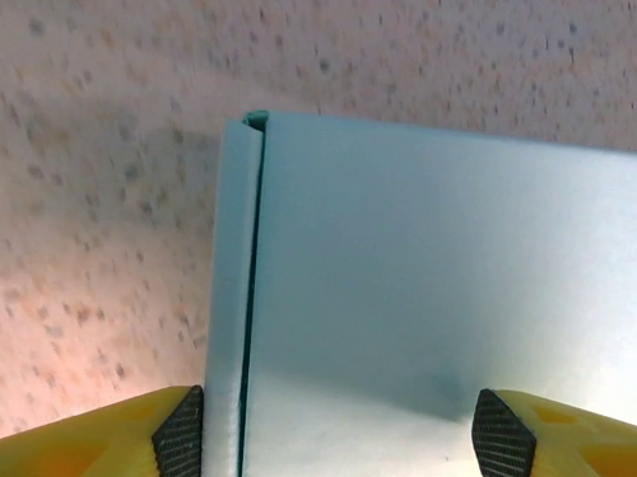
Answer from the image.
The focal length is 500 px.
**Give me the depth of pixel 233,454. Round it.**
~9 centimeters.

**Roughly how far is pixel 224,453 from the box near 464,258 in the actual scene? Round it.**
~5 centimeters.

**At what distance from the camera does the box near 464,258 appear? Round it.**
~9 centimeters.

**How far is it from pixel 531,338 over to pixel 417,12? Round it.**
~11 centimeters.

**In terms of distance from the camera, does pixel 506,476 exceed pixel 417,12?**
Nope.

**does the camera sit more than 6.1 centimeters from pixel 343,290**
Yep.

